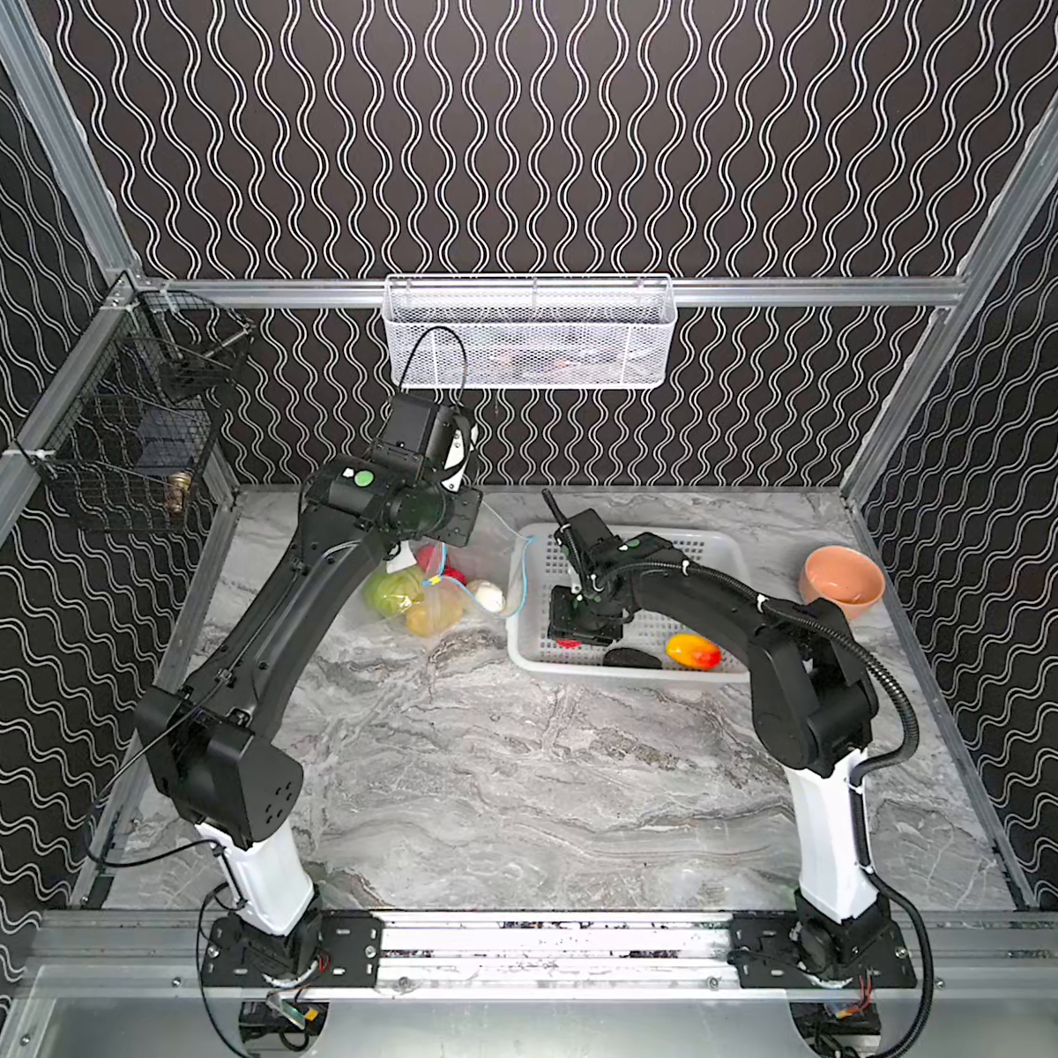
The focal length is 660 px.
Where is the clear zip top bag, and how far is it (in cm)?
(457, 582), 81.6 cm
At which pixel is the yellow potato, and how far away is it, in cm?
(439, 600), 78.6 cm
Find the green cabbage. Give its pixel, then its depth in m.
(386, 594), 0.996 m
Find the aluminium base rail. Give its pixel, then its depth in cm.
(1003, 955), 77.2 cm
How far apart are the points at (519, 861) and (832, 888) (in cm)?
35.9
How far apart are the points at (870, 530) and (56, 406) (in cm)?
129.8
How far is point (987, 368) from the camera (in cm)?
93.5
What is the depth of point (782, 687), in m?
0.554
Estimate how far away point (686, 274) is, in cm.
96.0
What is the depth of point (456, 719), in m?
0.945
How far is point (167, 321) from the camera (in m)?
0.995
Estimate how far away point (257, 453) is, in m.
1.210
